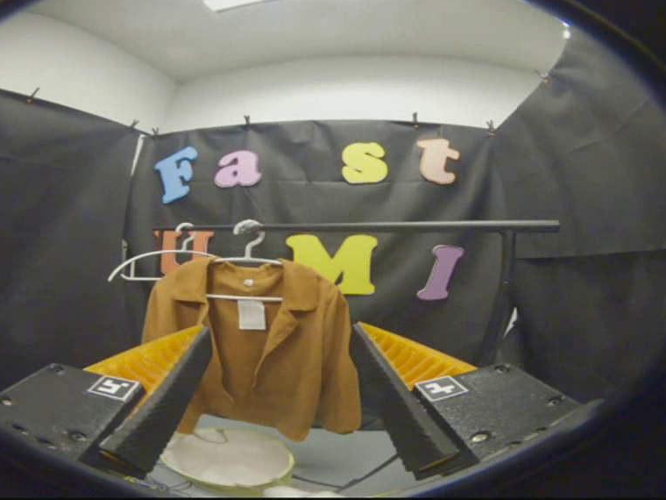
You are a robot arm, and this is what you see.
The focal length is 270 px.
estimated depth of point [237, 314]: 20 in
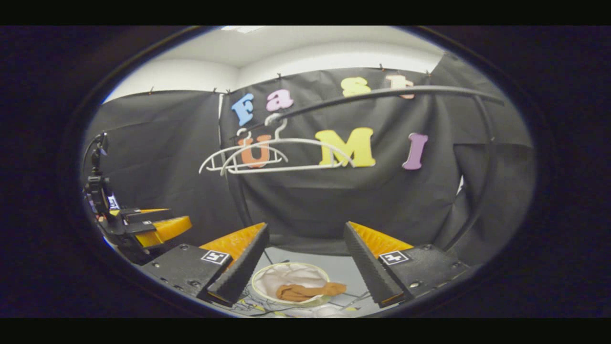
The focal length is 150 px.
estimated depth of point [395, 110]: 23 in
